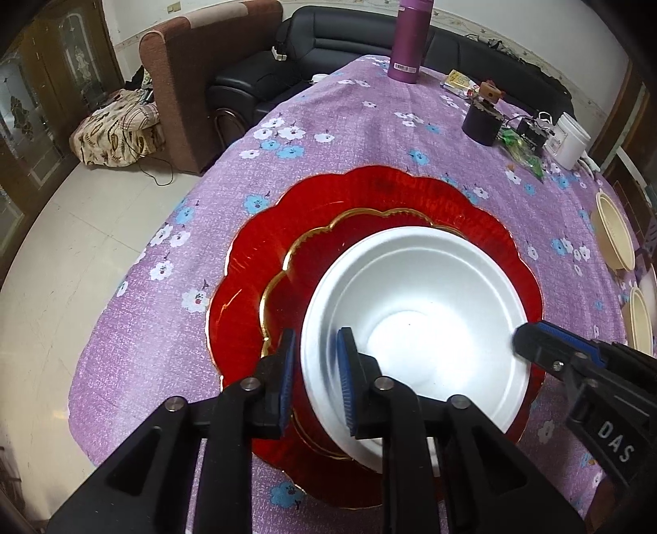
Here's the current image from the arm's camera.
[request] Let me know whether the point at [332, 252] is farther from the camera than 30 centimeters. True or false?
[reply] False
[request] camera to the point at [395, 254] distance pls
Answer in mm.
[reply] Approximately 133 millimeters
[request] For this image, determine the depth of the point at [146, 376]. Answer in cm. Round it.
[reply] Approximately 13 centimeters
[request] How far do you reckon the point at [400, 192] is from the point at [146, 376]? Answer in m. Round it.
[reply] Approximately 0.21 meters
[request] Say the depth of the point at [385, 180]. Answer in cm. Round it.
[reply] Approximately 16 centimeters
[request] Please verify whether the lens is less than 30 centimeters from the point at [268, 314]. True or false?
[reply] True
